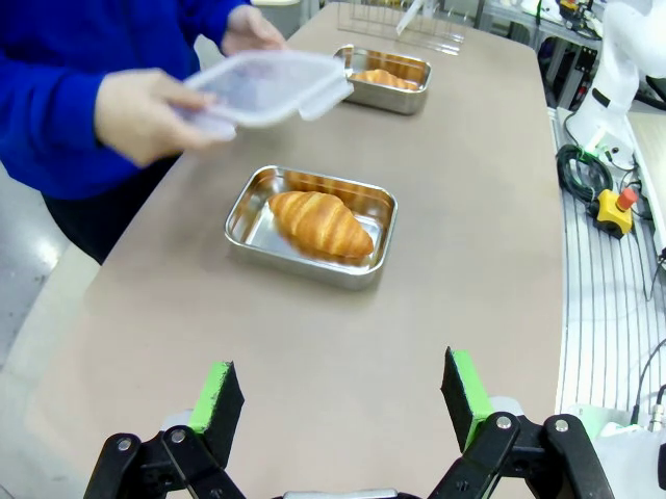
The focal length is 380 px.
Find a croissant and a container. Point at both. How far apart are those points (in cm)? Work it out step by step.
Croissant: pixel (317, 218), depth ≈ 43.6 cm
Container: pixel (373, 213), depth ≈ 48.0 cm
Gap in the image plane ≈ 7.0 cm
Depth gap = 48.0 − 43.6 = 4.4 cm
Total distance = √(gap in the image plane² + depth gap²) = √(7.0² + 4.4²) = 8.3 cm
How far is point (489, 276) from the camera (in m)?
0.452
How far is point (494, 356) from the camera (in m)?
0.394
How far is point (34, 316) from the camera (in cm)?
133.9
